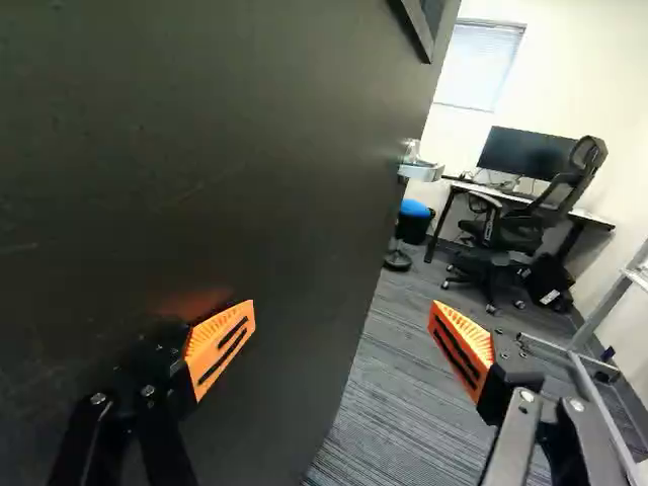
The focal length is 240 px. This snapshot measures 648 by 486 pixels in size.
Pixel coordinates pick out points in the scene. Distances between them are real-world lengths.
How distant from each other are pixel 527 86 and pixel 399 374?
2664 mm

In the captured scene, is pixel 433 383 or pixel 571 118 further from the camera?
pixel 571 118

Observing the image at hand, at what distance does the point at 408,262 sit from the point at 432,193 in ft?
3.294

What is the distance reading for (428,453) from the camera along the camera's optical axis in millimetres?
922

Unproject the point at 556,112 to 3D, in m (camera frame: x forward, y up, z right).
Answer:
(2.069, 1.244, 1.977)

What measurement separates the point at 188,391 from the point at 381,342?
54.93 inches

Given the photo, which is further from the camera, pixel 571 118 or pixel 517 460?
pixel 571 118

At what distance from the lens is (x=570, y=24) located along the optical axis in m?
1.833

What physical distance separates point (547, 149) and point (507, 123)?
1.556ft

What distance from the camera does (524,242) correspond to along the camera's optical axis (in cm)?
170.8

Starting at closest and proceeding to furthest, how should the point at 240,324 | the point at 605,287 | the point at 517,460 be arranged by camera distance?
the point at 517,460 < the point at 240,324 < the point at 605,287

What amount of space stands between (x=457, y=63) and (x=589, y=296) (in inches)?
91.44

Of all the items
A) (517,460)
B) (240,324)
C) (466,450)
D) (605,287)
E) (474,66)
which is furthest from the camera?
(474,66)

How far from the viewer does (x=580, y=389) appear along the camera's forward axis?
129.1 cm

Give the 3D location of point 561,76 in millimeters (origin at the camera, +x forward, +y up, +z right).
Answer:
(1973, 1512, 1951)

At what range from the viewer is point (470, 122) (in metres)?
2.350

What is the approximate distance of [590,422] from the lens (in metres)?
0.088

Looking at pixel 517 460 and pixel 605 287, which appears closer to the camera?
pixel 517 460

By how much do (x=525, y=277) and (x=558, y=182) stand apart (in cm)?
127.3

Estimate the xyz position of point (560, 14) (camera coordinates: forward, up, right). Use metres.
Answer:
(1.837, 1.953, 1.861)

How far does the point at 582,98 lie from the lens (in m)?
1.966

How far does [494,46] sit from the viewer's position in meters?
2.094

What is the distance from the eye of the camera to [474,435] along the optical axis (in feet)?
3.290
